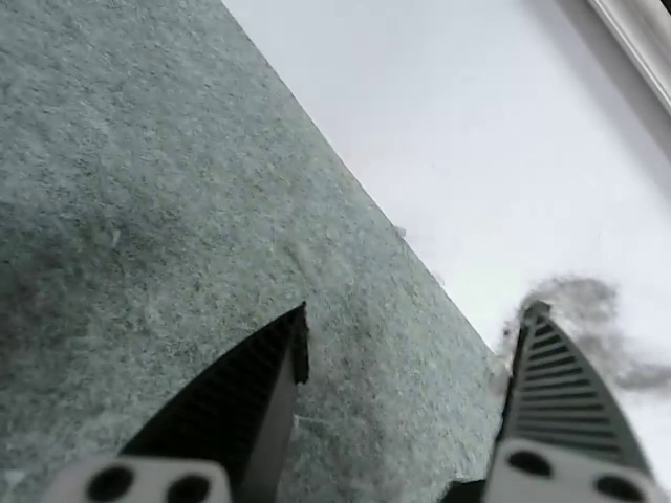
By my estimate, the surface at (280, 70) is 46.2 cm from the camera.
By my estimate, the surface at (498, 210) is 43.9 cm from the camera.
Straight-line distance, the surface at (498, 210) to the surface at (135, 140): 31.5 cm.
